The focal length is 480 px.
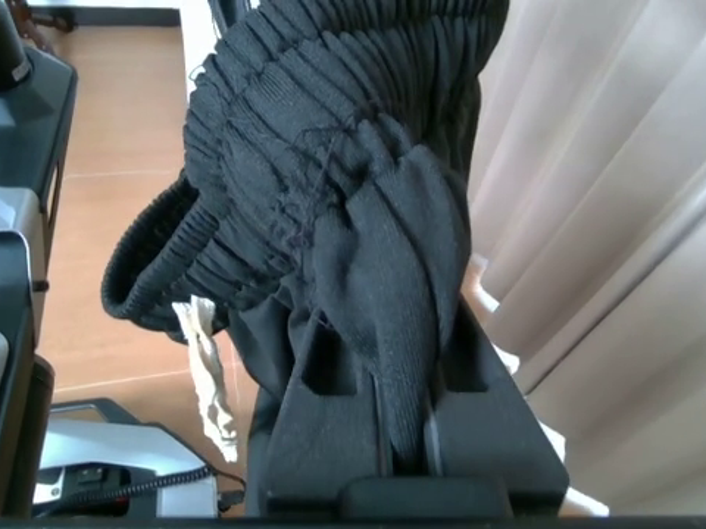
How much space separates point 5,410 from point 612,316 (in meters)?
1.048

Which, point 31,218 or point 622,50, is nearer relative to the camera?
point 31,218

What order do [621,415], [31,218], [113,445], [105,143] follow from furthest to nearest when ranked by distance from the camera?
[105,143] → [621,415] → [113,445] → [31,218]

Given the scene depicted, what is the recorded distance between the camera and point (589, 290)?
1138 millimetres

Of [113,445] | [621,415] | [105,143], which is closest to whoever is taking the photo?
[113,445]

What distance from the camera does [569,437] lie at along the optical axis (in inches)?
51.29

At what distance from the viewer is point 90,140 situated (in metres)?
1.666

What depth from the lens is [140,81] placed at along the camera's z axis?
1.930m

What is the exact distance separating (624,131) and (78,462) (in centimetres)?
124.7

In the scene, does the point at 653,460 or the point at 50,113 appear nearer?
the point at 50,113

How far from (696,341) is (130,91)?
6.630 ft

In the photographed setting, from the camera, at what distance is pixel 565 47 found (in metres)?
1.123

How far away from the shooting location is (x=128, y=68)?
197.7 centimetres

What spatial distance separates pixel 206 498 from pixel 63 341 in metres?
0.641

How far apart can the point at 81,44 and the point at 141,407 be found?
173.4 centimetres

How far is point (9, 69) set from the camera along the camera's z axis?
444 mm

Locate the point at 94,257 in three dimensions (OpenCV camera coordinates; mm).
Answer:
(-754, -19, 1360)

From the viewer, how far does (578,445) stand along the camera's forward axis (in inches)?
48.98

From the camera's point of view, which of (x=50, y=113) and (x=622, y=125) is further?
(x=622, y=125)

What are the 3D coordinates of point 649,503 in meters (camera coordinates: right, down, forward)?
(0.669, 0.540, 1.058)

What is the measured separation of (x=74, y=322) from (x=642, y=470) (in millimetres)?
1440

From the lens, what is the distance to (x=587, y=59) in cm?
105.3

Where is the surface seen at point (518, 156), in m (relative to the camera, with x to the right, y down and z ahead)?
(0.475, -0.310, 1.362)
